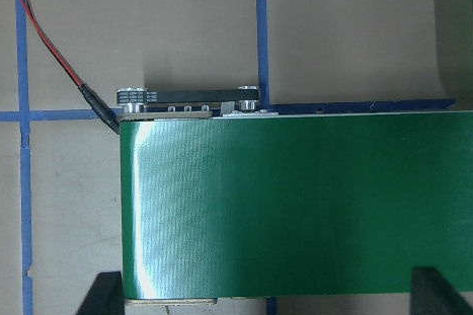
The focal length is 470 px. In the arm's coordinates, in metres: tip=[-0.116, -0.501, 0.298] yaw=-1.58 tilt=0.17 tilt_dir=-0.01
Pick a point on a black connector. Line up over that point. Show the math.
Black connector: at (98, 106)
Going straight down, the gripper lands at: (244, 195)
Error right in the picture ≈ -0.139 m
Error up in the picture ≈ 0.082 m
Picture right, in the arm's axes = (cos(yaw), sin(yaw)) = (cos(-1.58), sin(-1.58)) = (-0.009, -1.000)
Picture up, in the arm's axes = (-sin(yaw), cos(yaw)) = (1.000, -0.009)
Move = error right × picture right + error up × picture up = -0.139 × (-0.009, -1.000) + 0.082 × (1.000, -0.009) = (0.083, 0.138) m
New position = tip + move = (-0.116, -0.501) + (0.083, 0.138) = (-0.033, -0.363) m
Length of the move = √(0.083² + 0.138²) = 0.161 m
Lined up before the move (within 0.02 m)? 0.161 ≥ 0.02, so no
